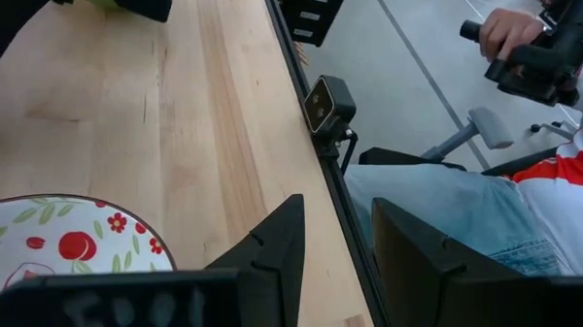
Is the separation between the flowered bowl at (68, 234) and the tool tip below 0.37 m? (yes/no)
Yes.

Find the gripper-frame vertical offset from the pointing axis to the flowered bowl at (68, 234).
Down 0.040 m.

